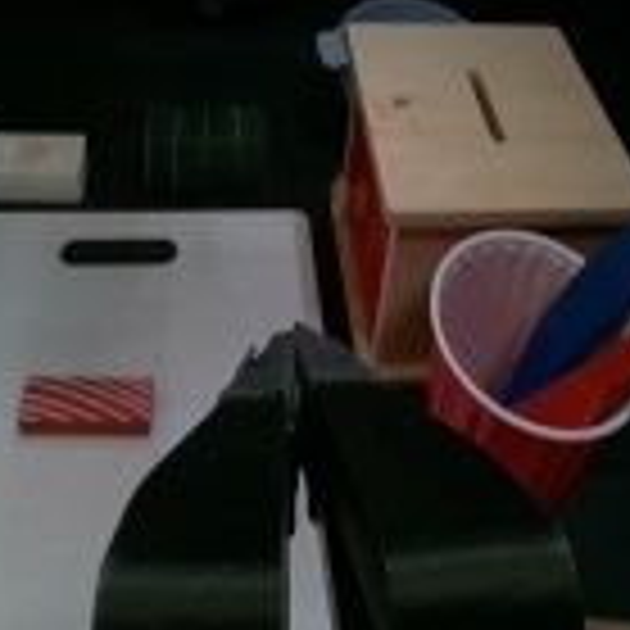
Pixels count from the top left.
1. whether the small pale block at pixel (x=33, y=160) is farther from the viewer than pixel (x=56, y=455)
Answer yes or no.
Yes
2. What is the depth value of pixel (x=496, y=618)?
7.4 centimetres from the camera.
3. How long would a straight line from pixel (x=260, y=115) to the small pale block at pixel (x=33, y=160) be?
Best guess: 18.0 centimetres.
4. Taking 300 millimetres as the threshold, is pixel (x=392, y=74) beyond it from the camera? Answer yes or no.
Yes
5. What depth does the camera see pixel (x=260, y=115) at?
It's about 56.0 centimetres away.
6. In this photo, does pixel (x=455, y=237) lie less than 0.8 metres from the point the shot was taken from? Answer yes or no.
Yes
